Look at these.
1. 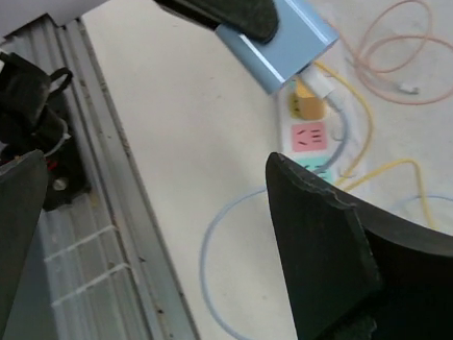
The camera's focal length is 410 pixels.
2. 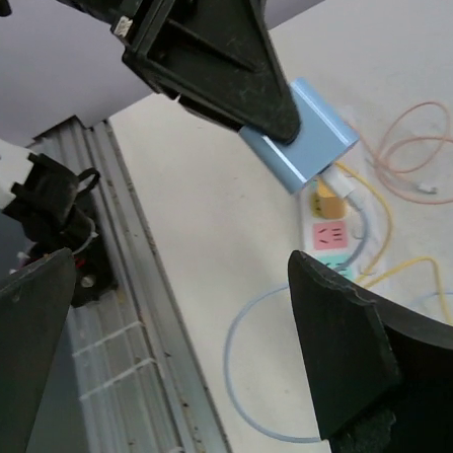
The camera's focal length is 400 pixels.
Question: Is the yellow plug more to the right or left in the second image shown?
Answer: right

